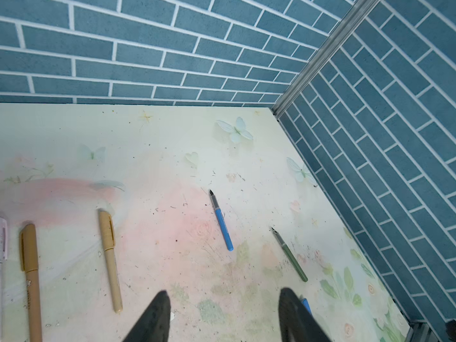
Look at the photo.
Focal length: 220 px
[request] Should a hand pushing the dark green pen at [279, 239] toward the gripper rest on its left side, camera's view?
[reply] No
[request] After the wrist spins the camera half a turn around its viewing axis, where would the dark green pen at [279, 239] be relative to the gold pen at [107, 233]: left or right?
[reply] Left
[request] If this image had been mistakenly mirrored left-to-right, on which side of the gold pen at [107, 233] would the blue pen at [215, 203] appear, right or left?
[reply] Left
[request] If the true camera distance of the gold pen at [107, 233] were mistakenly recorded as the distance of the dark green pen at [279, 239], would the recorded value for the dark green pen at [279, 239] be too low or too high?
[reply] Too low
